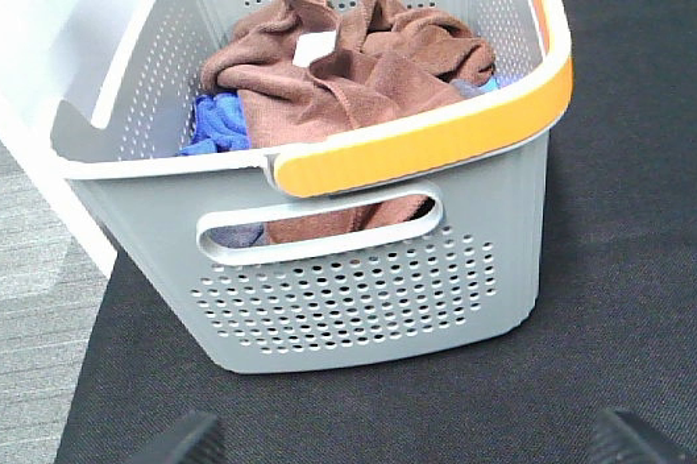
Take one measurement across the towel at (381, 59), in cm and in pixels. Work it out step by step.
Actual size ≈ 23.4 cm
Opposite edges: (202, 81), (491, 47)
Size in the image = √((491 − 202)² + (81 − 47)²) = 291 px
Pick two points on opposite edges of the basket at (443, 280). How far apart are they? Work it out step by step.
Actual size ≈ 23.0 cm
Opposite edges: (73, 186), (543, 186)
Size in the image = 543 − 73 = 470 px
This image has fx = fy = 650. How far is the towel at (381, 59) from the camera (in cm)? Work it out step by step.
Depth = focal length × actual size / size in the image = 650 × 23.4 / 291 = 52.3 cm
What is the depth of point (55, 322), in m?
1.57
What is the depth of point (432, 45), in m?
0.54
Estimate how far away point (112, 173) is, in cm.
28.9
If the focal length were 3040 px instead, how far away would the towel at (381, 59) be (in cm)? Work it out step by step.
Depth = focal length × actual size / size in the image = 3040 × 23.4 / 291 = 244.5 cm
